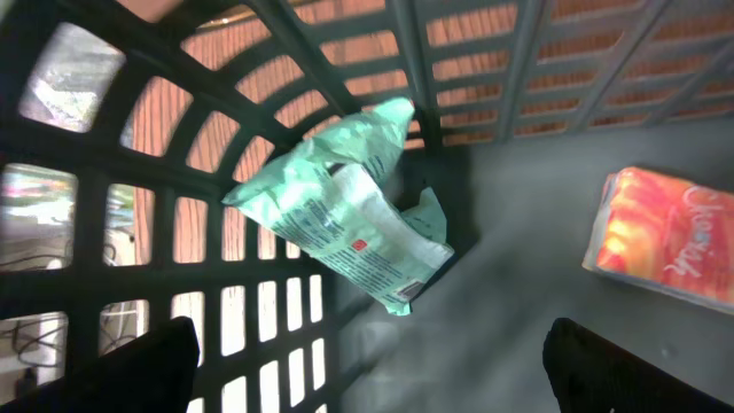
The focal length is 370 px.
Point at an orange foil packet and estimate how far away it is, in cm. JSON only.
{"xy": [661, 246], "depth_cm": 16.6}
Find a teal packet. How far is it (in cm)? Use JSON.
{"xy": [312, 196], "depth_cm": 14.2}
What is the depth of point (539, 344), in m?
0.202
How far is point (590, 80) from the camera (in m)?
0.147
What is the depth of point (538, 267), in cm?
20.7
